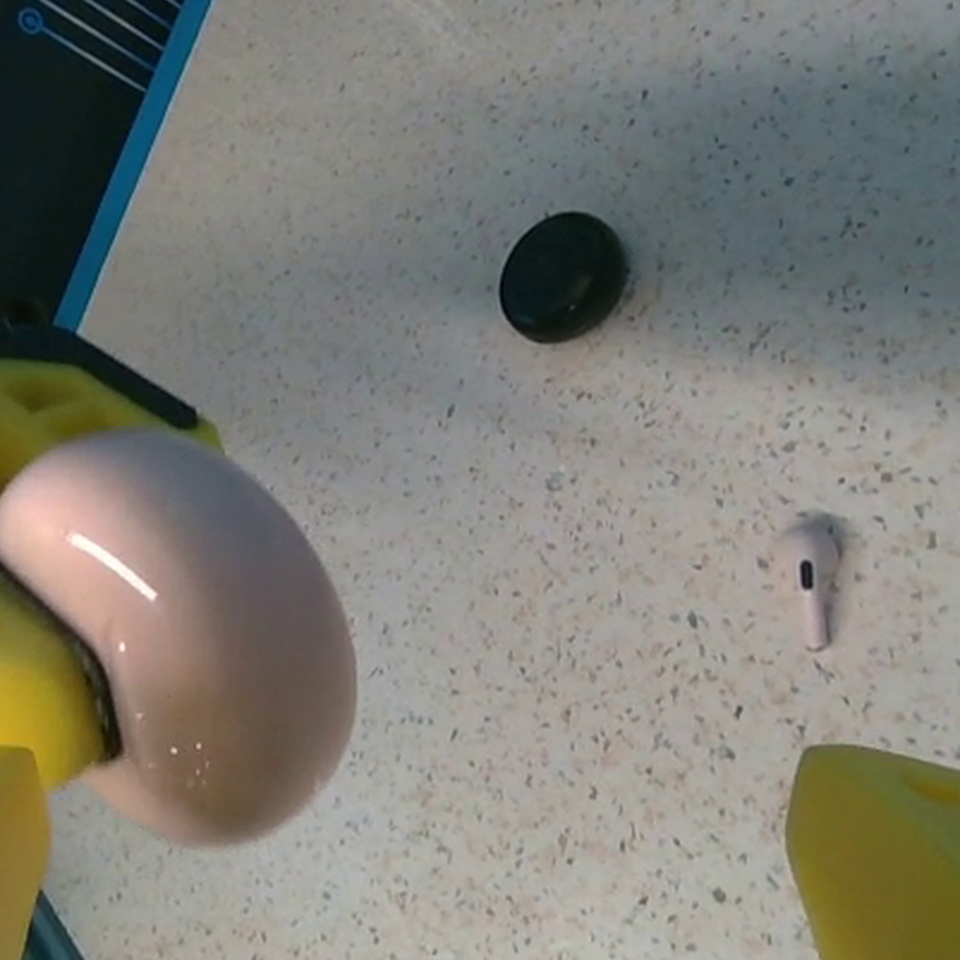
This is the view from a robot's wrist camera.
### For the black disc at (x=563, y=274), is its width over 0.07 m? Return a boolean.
False

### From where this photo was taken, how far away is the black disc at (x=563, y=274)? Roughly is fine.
33 cm.

